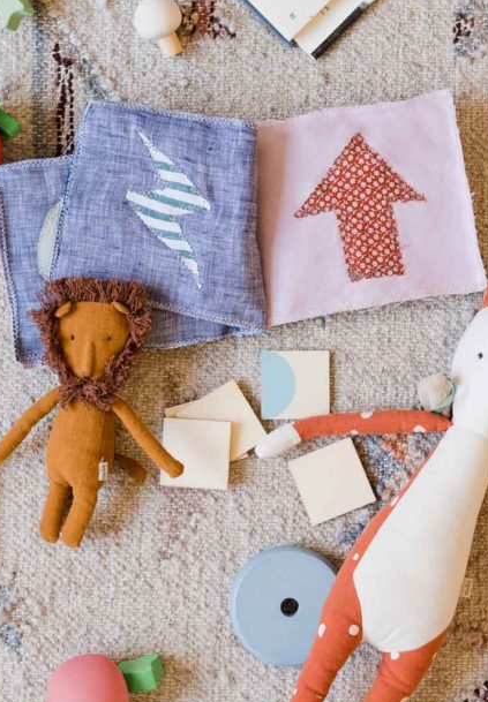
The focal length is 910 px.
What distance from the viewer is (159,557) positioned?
851 mm

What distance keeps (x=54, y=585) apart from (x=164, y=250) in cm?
33

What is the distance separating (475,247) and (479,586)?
1.03 ft

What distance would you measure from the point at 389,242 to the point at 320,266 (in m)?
0.07

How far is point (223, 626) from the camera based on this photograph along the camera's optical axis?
2.80 ft

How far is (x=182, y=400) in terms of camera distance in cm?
85

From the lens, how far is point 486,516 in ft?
2.83

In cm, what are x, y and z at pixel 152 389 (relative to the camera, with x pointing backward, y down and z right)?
(-85, 4, -9)

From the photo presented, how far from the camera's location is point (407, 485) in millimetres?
818

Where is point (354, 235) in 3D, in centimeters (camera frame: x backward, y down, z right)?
(-84, -11, 10)

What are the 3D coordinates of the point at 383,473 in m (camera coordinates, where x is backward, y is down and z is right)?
(-0.86, 0.11, 0.13)

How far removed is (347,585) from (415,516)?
84 millimetres

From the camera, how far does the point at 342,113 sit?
841 mm

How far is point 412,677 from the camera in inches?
31.5

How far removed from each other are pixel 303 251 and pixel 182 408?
0.18m

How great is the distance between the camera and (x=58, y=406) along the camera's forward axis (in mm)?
826

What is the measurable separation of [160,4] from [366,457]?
0.46m

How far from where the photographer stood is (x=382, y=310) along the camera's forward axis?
0.86 metres
